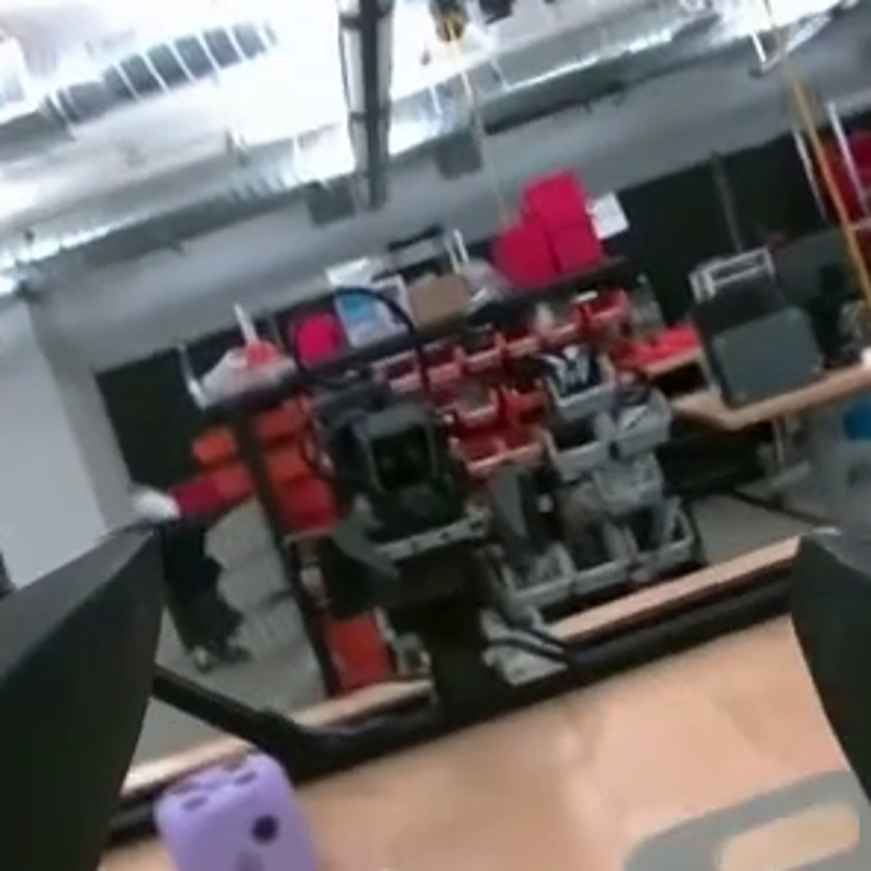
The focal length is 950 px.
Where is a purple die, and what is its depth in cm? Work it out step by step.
Pixel: (228, 816)
Edges: (177, 870), (302, 817)
Size in pixels = sqrt((302 - 177)**2 + (870 - 817)**2) = 136 px
Actual size ~ 8.0 cm
Depth = focal length * actual size / size in pixels = 950 * 8.0 / 136 = 55.9 cm
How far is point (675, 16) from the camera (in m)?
4.837
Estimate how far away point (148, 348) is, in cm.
504.6
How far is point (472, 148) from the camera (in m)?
5.012
